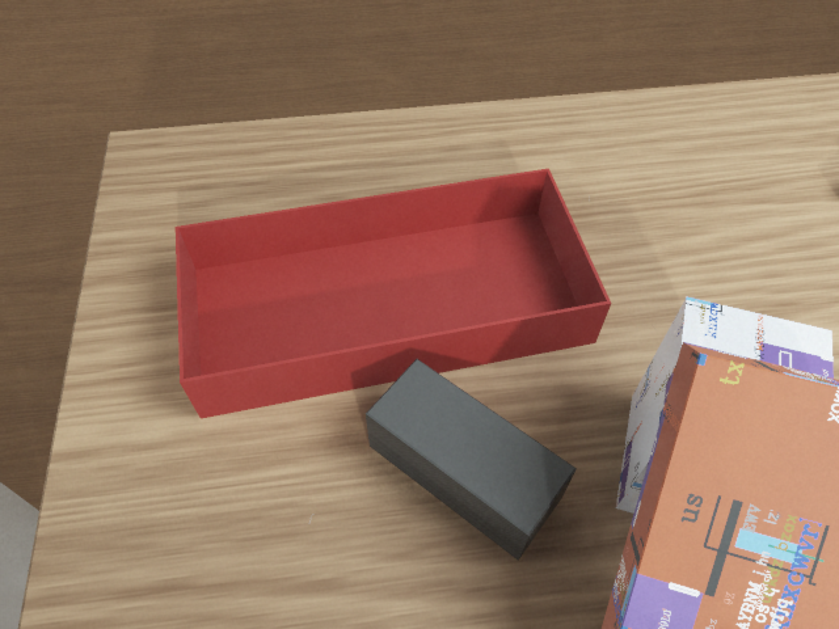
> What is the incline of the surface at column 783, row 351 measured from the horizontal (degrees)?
0
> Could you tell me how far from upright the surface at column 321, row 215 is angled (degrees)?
0
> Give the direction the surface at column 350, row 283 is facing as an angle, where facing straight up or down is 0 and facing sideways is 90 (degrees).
0
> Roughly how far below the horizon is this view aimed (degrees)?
56
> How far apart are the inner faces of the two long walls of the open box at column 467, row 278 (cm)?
9.3
